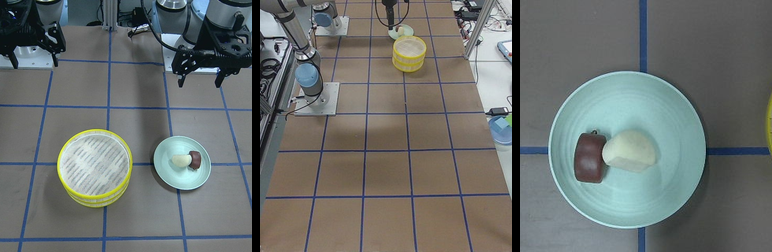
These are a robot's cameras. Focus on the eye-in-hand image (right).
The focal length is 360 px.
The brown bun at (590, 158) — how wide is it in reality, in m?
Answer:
0.034 m.
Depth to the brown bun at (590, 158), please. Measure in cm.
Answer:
44.9 cm.
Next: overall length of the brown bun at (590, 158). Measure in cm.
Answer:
6.3 cm.
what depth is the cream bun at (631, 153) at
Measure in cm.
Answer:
43.4 cm.
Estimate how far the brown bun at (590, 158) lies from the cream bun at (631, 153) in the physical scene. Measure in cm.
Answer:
5.3 cm.
